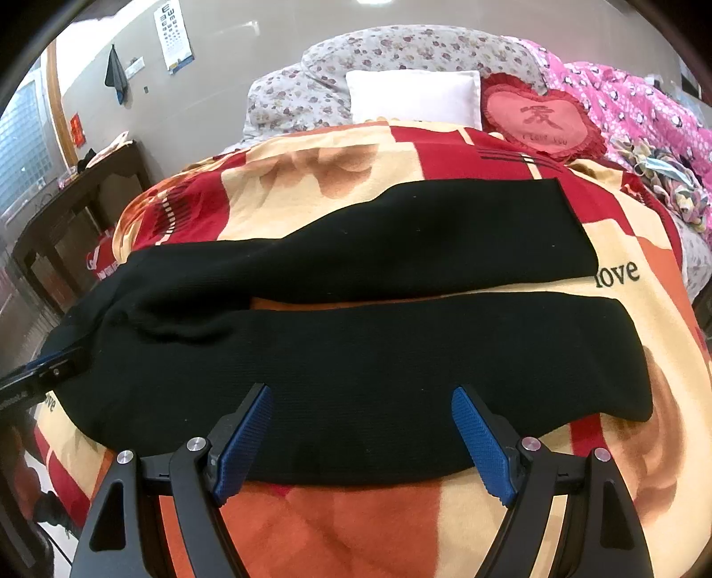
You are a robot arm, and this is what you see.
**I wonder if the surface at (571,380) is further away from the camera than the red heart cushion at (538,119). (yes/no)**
no

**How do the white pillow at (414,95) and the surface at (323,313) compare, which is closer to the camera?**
surface at (323,313)

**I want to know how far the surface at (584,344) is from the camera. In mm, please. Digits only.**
130

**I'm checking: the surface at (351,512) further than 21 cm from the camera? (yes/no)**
no

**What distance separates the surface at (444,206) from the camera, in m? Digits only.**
0.204

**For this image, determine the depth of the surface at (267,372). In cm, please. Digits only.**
16.0

